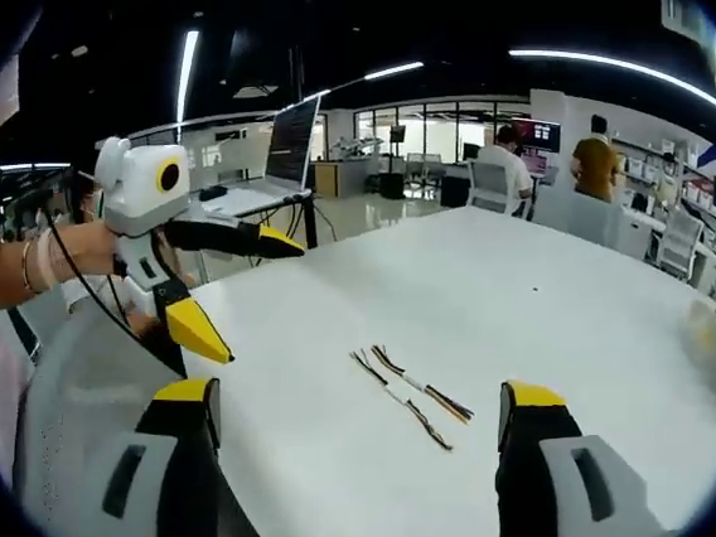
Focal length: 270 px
point (395, 323) distance from lens: 41 centimetres
point (560, 335) distance from lens: 34 centimetres
point (371, 196) distance from lens: 506 centimetres
point (298, 318) distance from lens: 42 centimetres
point (235, 98) distance from lens: 416 centimetres
